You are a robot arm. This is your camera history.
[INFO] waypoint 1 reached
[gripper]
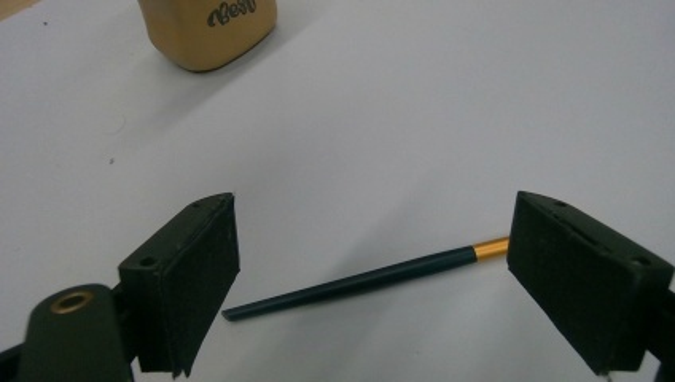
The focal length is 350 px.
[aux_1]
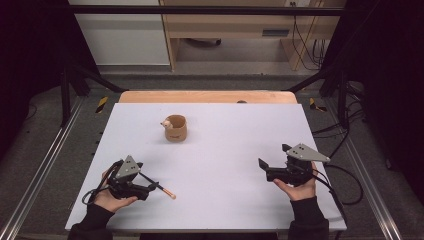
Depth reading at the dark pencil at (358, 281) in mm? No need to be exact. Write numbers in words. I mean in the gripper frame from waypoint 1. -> One hundred forty-seven millimetres
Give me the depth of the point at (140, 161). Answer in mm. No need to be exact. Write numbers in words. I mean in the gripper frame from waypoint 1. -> One hundred ninety-four millimetres
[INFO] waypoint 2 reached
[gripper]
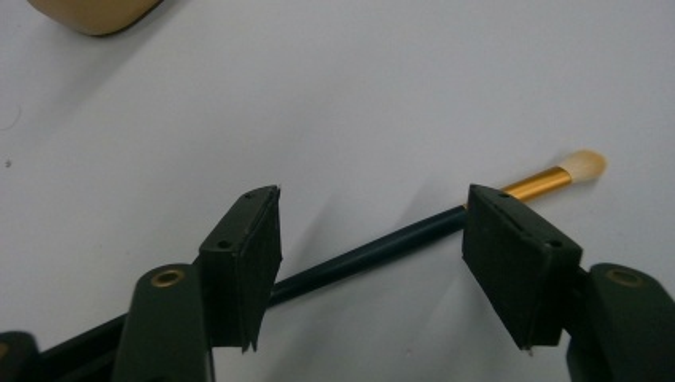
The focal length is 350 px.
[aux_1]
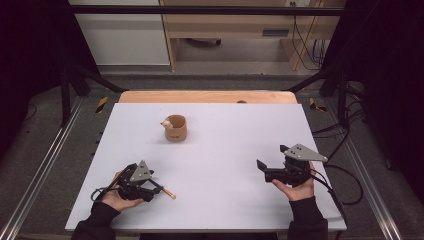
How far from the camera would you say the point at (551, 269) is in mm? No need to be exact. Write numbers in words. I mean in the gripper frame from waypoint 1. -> Eighty-two millimetres
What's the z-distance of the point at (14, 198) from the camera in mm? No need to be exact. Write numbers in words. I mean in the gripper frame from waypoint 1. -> One hundred ninety millimetres
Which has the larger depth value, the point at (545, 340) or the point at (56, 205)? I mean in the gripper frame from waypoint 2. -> The point at (56, 205)
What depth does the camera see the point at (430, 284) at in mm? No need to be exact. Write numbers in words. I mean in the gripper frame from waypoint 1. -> One hundred forty-seven millimetres
